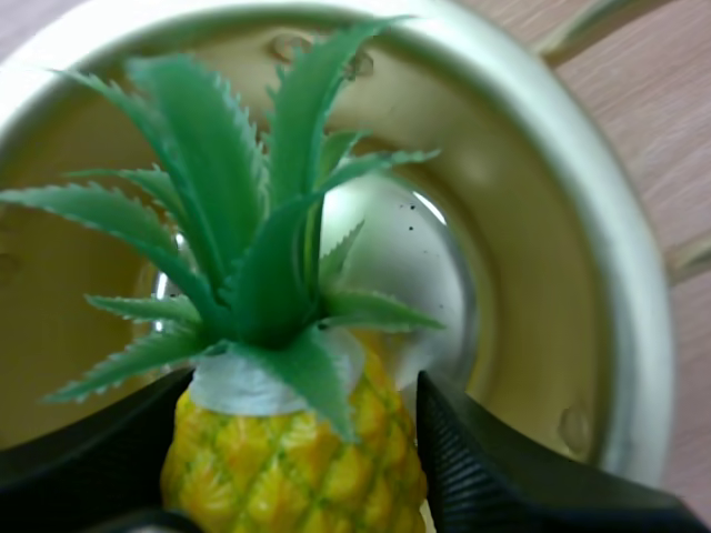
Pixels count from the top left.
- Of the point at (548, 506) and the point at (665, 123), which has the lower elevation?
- The point at (665, 123)
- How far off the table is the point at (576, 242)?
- ~6.5 cm
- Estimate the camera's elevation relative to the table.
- ~15.5 cm
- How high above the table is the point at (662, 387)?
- ~7.4 cm
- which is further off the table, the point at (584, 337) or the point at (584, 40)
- The point at (584, 337)
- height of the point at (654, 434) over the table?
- ~7.4 cm
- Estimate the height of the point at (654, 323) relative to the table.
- ~7.4 cm
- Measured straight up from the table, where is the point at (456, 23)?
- ~7.4 cm
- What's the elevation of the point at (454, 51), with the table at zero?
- ~7.2 cm
